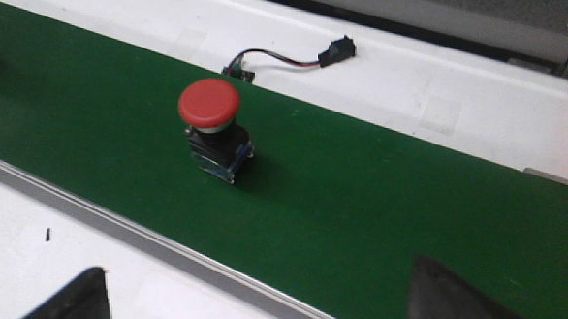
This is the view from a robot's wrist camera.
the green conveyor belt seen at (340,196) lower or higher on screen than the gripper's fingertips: higher
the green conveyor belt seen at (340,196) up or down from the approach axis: down
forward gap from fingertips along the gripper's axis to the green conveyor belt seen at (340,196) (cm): 20.7
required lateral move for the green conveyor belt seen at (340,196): right
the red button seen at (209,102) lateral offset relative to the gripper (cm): left 3.1
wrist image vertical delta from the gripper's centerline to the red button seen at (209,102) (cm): up 0.9
